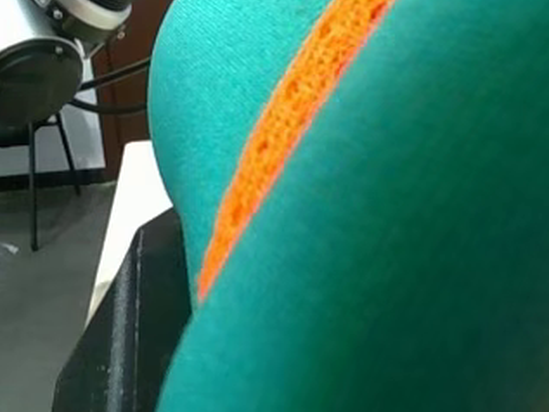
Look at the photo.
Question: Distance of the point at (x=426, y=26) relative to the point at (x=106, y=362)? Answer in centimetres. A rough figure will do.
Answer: 4 cm.

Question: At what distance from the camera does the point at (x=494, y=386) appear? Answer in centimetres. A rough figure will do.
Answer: 6 cm.

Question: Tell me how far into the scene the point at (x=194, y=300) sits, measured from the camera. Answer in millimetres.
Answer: 68 mm.

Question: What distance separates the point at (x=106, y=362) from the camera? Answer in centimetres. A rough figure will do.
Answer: 7 cm.

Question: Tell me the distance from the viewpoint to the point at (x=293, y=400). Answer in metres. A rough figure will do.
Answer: 0.05 m.

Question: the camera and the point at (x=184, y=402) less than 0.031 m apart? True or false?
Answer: False.

